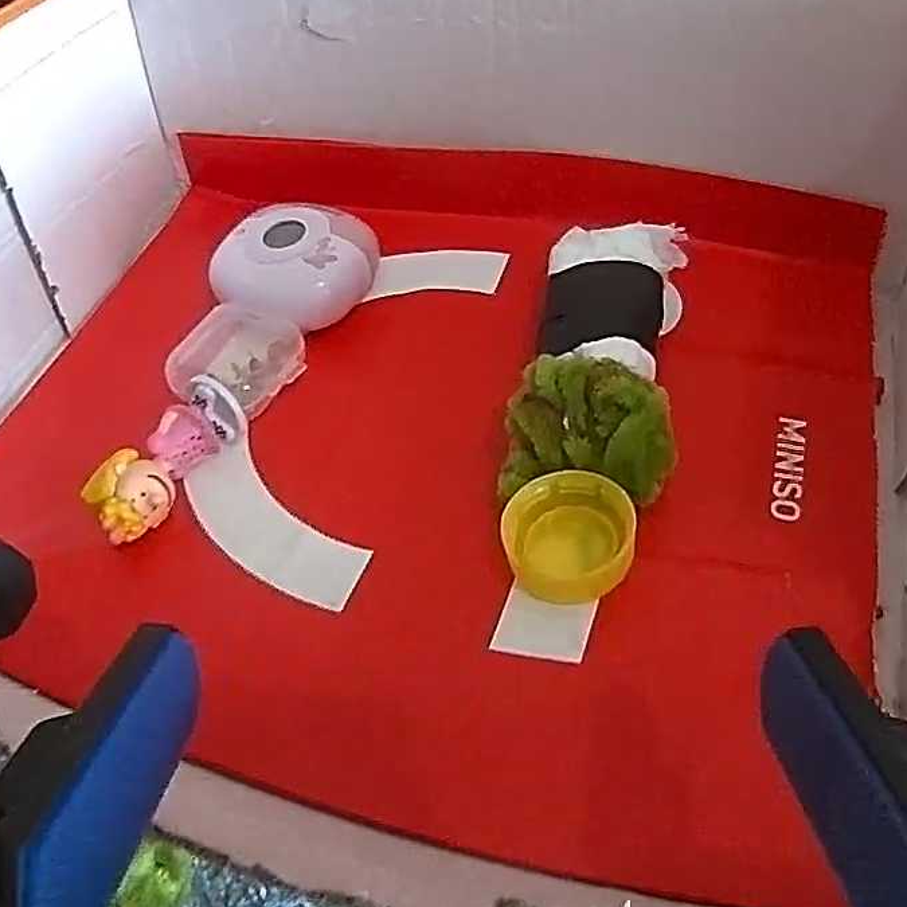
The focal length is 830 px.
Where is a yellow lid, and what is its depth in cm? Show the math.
Position in the image: (566, 523)
Endpoints: (501, 537), (634, 537)
Span in pixels = 634 - 501 = 133 px
Physical span ≈ 3.0 cm
Depth = focal length * physical span / span in pixels = 830 * 3.0 / 133 = 18.7 cm
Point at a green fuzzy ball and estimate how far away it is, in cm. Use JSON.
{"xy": [582, 414], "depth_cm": 19.4}
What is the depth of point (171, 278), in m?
0.278
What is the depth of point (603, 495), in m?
0.190
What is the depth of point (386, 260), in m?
0.275
